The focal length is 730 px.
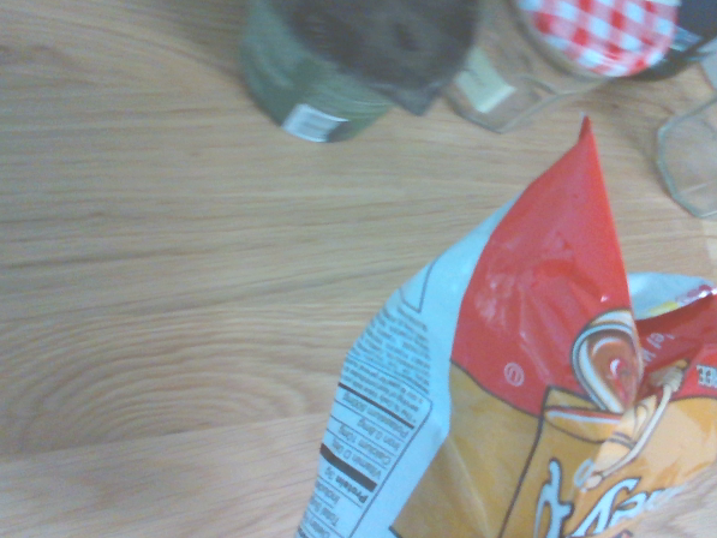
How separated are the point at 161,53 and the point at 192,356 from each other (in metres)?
0.134

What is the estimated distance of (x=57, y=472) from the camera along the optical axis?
0.874 ft

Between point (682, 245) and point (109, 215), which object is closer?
point (109, 215)

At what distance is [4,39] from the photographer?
29.3 cm

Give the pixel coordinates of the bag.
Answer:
[533, 430]

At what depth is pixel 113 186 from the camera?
0.980 ft

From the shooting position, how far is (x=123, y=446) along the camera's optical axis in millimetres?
278

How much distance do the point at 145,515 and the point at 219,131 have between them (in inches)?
6.43

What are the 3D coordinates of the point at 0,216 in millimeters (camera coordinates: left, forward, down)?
(136, 277, -20)

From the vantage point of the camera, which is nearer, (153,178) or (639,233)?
(153,178)

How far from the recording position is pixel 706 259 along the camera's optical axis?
18.11 inches

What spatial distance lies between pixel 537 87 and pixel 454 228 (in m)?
0.079

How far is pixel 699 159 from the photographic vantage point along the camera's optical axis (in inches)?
18.45

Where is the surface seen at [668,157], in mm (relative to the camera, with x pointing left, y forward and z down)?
(-194, 462, -70)

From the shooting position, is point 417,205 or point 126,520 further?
point 417,205

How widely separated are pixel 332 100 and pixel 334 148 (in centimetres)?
5.2

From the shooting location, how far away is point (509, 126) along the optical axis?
391mm

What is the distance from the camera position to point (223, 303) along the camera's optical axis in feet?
1.012
